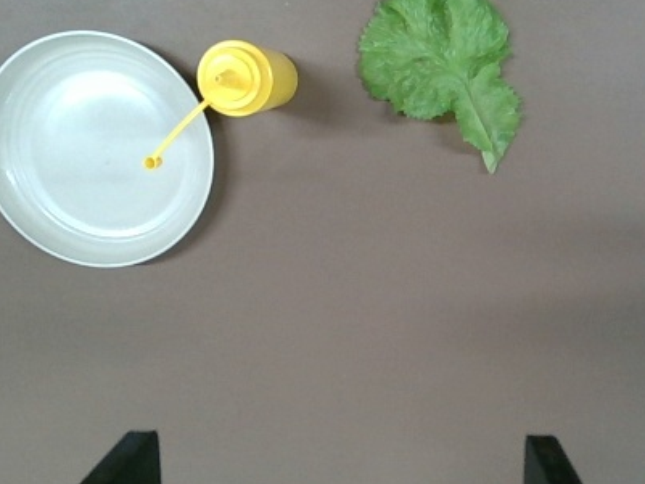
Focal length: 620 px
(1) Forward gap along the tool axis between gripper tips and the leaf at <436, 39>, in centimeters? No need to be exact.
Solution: around 37 centimeters
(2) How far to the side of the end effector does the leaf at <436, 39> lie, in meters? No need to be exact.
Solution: right: 0.05 meters
